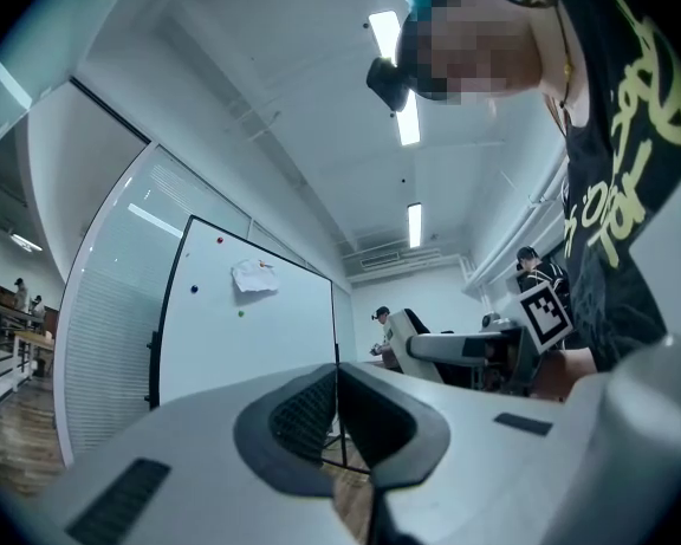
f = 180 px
[request] Which one is closer up, the point at 235,140 or the point at 448,179?
(A) the point at 448,179
(B) the point at 235,140
[reply] B
[request] Quick check: how far is the point at 278,259 from the point at 448,179?
(A) 2.1 meters
(B) 3.0 meters
[reply] B
[request] Looking at this photo, would you say the point at 432,349 is nearer to the camera than the point at 278,259?
(A) No
(B) Yes
[reply] B
